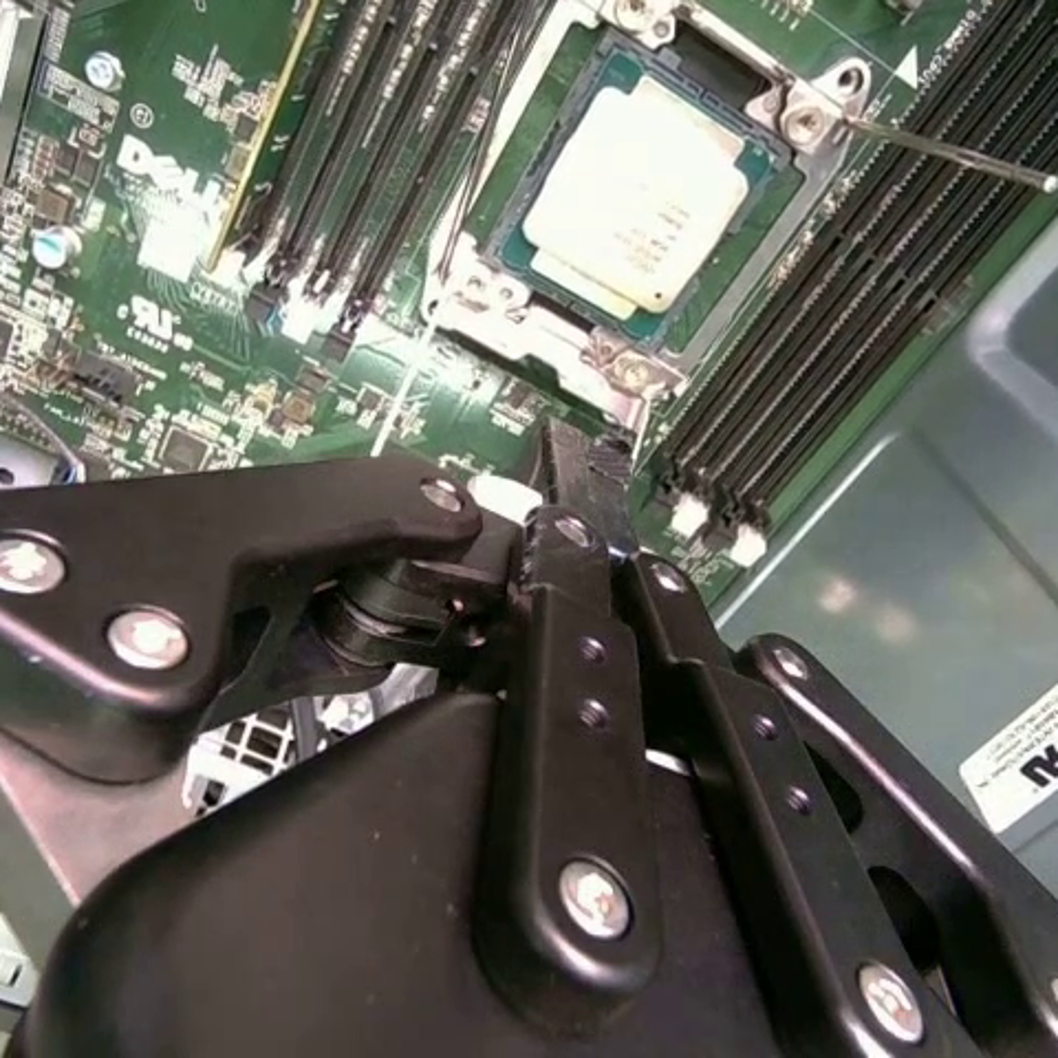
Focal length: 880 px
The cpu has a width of 4.2 centimetres.
